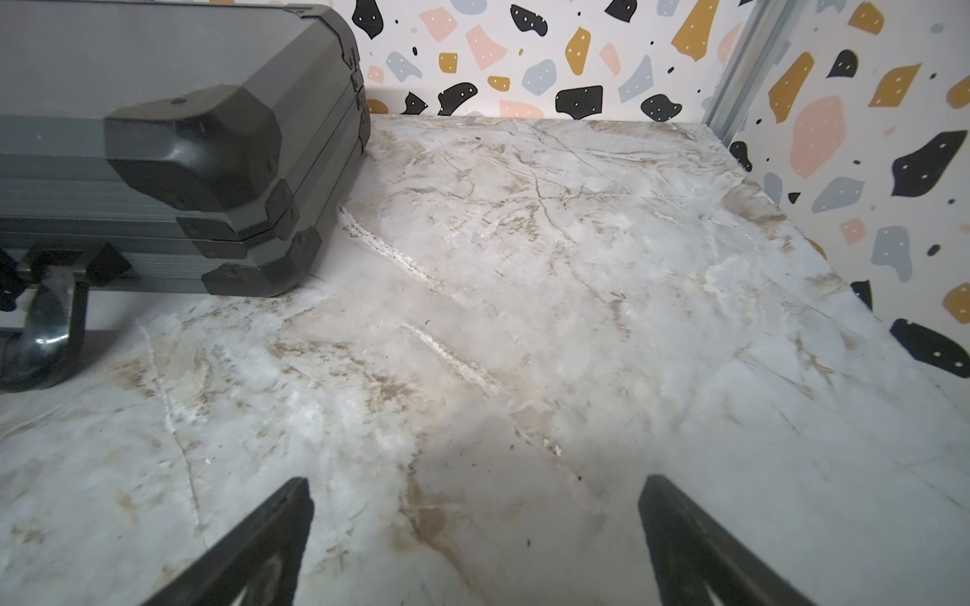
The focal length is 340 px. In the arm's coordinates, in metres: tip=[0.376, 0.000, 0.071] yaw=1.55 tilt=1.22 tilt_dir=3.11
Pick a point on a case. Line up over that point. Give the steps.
Case: pixel (157, 104)
Spot straight below the gripper: (477, 541)
Gap right in the image ≈ -0.146 m
Gap up in the image ≈ 0.134 m
Image right, in the arm's axes = (cos(yaw), sin(yaw)) = (cos(1.55), sin(1.55)) = (0.021, 1.000)
Image up, in the arm's axes = (-sin(yaw), cos(yaw)) = (-1.000, 0.021)
Move = gap right × image right + gap up × image up = -0.146 × (0.021, 1.000) + 0.134 × (-1.000, 0.021) = (-0.137, -0.143) m
New position = tip + move = (0.376, 0.000) + (-0.137, -0.143) = (0.239, -0.143) m
Length of the move = √((-0.137)² + (-0.143)²) = 0.198 m
Lined up already (within 0.02 m)? 0.198 ≥ 0.02, so no
